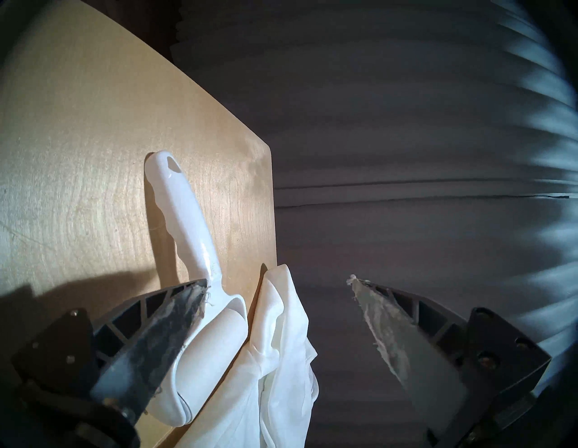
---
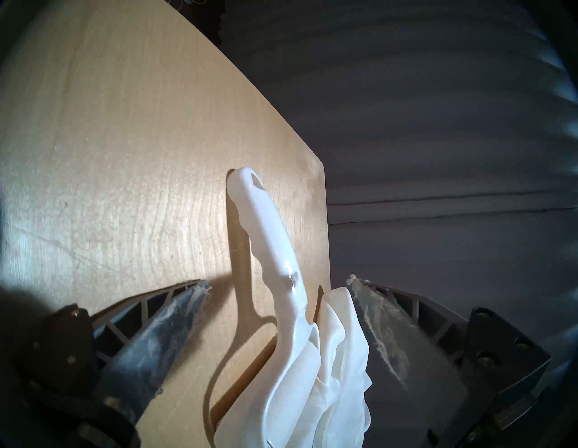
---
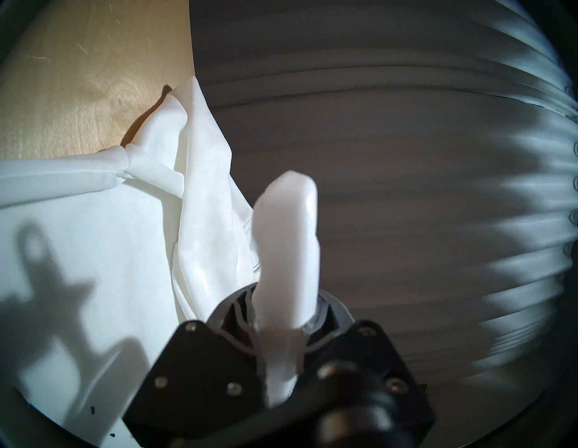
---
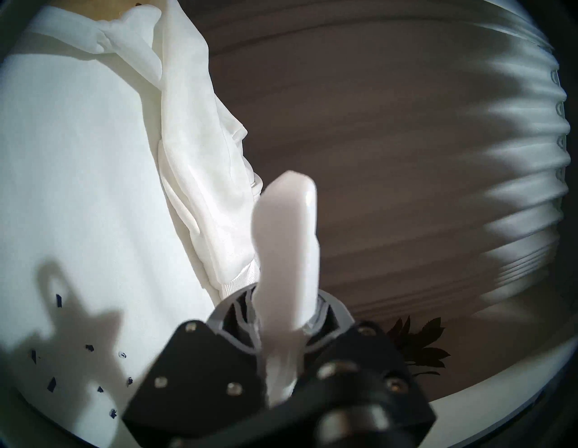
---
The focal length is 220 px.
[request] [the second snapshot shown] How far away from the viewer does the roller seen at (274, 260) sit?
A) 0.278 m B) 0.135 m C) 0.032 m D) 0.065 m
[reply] B)
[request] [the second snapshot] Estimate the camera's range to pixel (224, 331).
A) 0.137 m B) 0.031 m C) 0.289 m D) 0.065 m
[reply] A)
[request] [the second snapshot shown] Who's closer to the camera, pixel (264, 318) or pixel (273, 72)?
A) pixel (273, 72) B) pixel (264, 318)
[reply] B)
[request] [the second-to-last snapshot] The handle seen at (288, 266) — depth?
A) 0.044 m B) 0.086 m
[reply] B)
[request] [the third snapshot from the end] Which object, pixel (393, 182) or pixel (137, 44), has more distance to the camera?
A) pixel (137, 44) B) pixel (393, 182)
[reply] B)
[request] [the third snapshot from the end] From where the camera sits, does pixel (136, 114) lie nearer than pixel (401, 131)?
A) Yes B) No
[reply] A)
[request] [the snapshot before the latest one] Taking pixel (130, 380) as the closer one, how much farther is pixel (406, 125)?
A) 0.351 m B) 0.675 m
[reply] B)
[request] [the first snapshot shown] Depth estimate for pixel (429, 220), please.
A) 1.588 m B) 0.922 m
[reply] B)
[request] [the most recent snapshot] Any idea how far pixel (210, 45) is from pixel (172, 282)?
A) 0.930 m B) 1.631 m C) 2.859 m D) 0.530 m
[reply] A)
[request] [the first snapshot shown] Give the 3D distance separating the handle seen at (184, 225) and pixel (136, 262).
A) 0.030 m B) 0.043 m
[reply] B)
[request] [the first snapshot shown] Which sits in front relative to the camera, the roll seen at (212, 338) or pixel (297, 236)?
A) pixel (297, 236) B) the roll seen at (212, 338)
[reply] B)
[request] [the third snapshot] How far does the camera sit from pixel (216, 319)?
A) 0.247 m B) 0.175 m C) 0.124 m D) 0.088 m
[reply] D)
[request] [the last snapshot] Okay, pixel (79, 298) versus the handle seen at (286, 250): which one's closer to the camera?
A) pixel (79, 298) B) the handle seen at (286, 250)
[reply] B)
